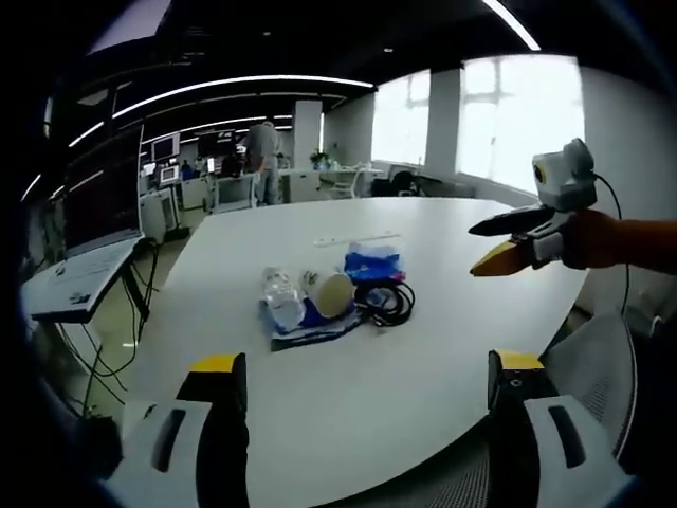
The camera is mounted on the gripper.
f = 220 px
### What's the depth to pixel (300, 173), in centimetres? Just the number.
308

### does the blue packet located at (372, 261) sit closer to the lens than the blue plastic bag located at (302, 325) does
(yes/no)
no

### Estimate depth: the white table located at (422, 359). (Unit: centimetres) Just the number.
30

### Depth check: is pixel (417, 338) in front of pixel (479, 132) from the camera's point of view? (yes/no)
yes

